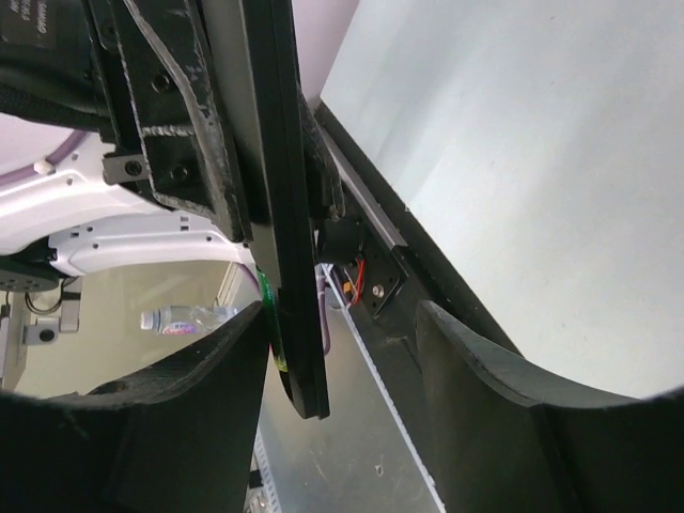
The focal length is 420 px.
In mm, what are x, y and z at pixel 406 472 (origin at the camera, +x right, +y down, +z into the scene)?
(63, 225, 437)

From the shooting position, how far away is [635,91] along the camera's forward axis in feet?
0.930

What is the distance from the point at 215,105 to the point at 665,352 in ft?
0.973

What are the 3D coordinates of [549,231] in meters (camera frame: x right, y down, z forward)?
(0.160, -0.022, 0.328)

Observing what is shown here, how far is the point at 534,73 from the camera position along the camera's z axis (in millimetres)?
349

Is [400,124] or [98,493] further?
[400,124]

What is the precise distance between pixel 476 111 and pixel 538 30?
3.19 inches

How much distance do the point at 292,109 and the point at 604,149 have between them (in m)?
0.297

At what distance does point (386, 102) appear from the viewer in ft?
1.692

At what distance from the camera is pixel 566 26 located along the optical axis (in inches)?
12.90

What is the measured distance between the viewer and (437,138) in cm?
43.9

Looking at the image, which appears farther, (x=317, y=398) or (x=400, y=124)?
(x=400, y=124)

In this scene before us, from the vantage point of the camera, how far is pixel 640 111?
28.0 cm

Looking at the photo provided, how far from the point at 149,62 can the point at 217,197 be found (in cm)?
7.5

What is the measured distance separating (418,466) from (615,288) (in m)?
0.261

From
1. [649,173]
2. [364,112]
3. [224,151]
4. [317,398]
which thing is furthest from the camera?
[364,112]

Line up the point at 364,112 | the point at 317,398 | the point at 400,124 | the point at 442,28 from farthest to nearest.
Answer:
the point at 364,112, the point at 400,124, the point at 442,28, the point at 317,398

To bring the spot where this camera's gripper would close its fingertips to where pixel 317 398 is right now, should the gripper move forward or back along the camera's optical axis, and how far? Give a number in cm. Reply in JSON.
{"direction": "back", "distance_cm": 2.4}

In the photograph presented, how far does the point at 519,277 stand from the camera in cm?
34.8

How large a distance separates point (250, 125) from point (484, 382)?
0.067 metres

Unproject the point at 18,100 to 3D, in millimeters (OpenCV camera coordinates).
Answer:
(-158, -76, 199)

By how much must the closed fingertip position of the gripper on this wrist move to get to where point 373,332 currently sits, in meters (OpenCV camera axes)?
(0.033, 0.070, 0.344)

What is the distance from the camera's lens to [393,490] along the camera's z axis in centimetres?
45.2

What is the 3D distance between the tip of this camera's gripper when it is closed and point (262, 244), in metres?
0.055

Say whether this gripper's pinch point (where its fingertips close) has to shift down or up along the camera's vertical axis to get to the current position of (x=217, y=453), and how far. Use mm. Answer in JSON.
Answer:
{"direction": "down", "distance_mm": 24}

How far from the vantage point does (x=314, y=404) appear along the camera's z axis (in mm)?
127

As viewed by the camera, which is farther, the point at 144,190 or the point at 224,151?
the point at 144,190
